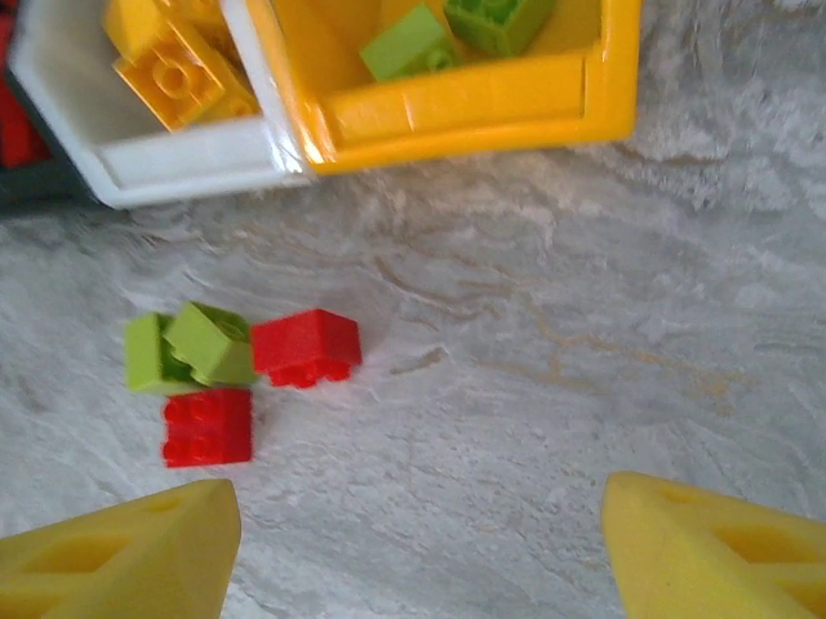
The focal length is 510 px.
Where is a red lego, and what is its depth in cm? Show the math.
Pixel: (302, 348)
Edges: (253, 360), (358, 338)
Span in pixels = √((358 − 253)² + (360 − 338)²) = 107 px
True span ≈ 4.2 cm
Depth = focal length × true span / span in pixels = 510 × 4.2 / 107 = 20.0 cm
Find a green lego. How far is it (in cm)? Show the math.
Pixel: (417, 45)
Edges: (374, 77), (446, 29)
Span in pixels = √((446 − 374)² + (77 − 29)²) = 87 px
True span ≈ 3.2 cm
Depth = focal length × true span / span in pixels = 510 × 3.2 / 87 = 18.8 cm
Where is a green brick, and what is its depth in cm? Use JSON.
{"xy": [208, 338], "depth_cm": 20.4}
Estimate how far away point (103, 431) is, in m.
0.258
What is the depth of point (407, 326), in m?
0.207
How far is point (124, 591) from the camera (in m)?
0.060
